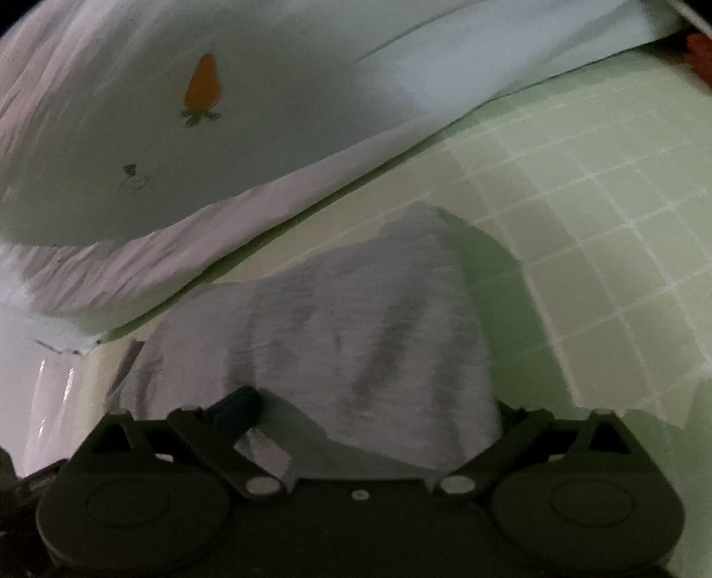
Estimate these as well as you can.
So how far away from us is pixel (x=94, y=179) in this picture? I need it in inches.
9.7 inches
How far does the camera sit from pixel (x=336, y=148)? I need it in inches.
11.1 inches
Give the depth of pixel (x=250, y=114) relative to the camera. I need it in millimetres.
245 millimetres
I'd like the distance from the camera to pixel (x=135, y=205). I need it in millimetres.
292 millimetres
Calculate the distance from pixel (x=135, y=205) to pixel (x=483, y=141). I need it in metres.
0.356 metres
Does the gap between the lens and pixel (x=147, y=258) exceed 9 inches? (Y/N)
Y
